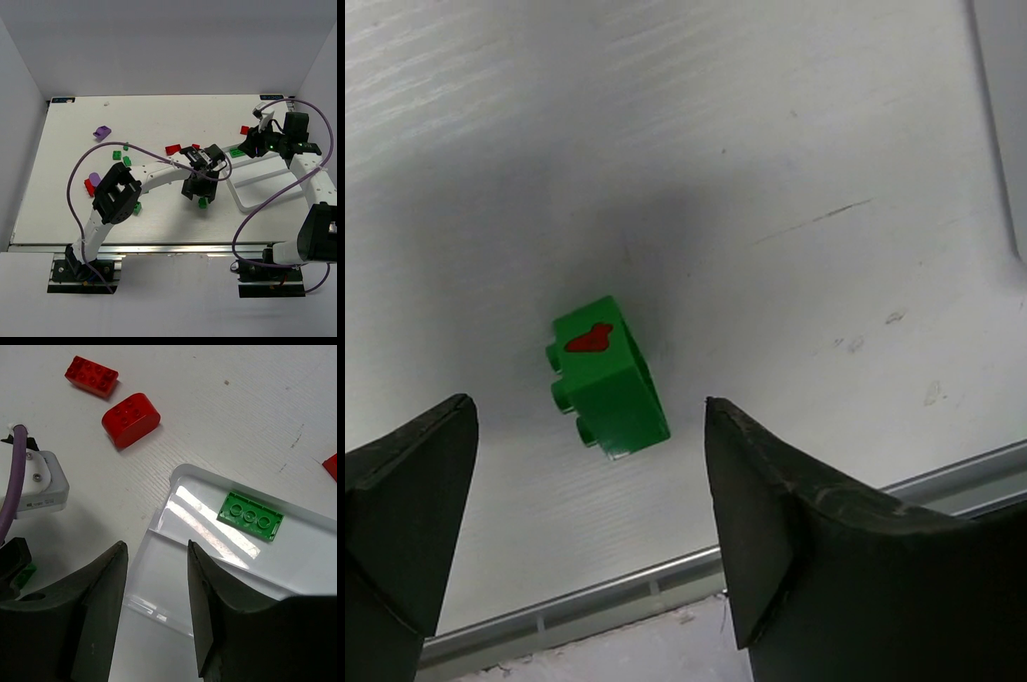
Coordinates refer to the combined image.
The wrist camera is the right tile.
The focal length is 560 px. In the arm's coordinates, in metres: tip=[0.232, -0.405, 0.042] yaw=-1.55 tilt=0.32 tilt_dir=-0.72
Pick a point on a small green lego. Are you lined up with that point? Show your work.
Small green lego: pixel (608, 375)
Where the gripper would land: (588, 409)
Error right in the picture ≈ 0.004 m
Error up in the picture ≈ 0.014 m
Picture right, in the arm's axes = (cos(yaw), sin(yaw)) = (cos(-1.55), sin(-1.55)) = (0.021, -1.000)
Picture up, in the arm's axes = (-sin(yaw), cos(yaw)) = (1.000, 0.021)
Move = error right × picture right + error up × picture up = 0.004 × (0.021, -1.000) + 0.014 × (1.000, 0.021) = (0.014, -0.004) m
New position = tip + move = (0.232, -0.405) + (0.014, -0.004) = (0.246, -0.409) m
Distance to move = √(0.014² + (-0.004)²) = 0.015 m
Lined up (within 0.02 m)? 0.015 < 0.02, so yes
